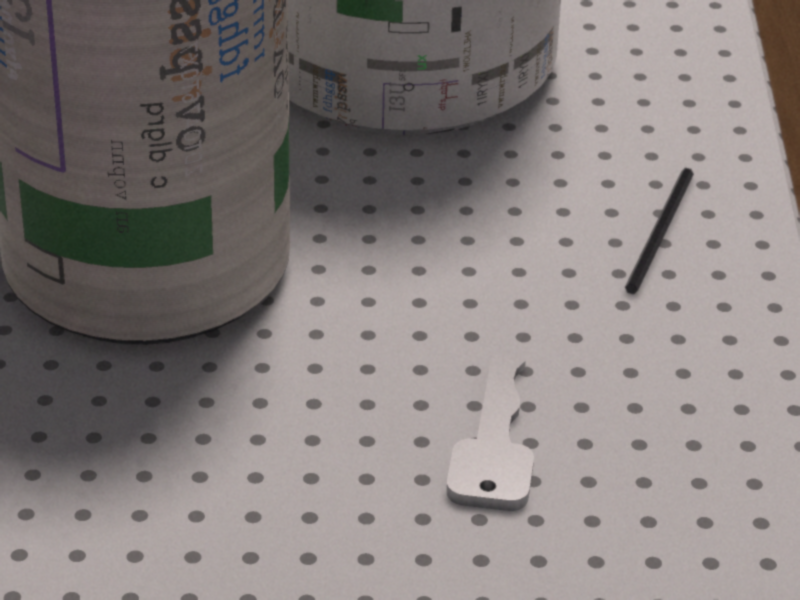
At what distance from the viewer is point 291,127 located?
663mm

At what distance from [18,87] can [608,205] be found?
17.2cm

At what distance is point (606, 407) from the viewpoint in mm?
576

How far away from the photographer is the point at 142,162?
1.804 feet

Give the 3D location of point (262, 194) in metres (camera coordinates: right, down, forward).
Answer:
(-0.033, -0.026, 0.577)

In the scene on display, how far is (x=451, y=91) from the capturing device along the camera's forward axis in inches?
25.49

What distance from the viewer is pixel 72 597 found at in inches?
20.63

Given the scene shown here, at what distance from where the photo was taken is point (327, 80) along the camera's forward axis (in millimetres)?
649

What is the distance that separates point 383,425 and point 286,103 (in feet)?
0.269

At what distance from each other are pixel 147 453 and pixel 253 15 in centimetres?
10.6

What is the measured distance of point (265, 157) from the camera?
57.2cm

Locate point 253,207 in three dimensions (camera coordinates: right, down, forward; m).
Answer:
(-0.036, -0.022, 0.576)

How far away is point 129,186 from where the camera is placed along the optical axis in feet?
1.817

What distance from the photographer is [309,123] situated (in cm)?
66.5

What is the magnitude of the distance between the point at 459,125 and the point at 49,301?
0.441 ft

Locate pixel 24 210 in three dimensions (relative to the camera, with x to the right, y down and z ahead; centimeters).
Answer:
(-9.0, -2.2, 57.1)

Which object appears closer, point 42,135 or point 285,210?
point 42,135

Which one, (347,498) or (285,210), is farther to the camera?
(285,210)

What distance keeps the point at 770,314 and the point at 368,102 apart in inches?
4.96

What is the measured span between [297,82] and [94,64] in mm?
131
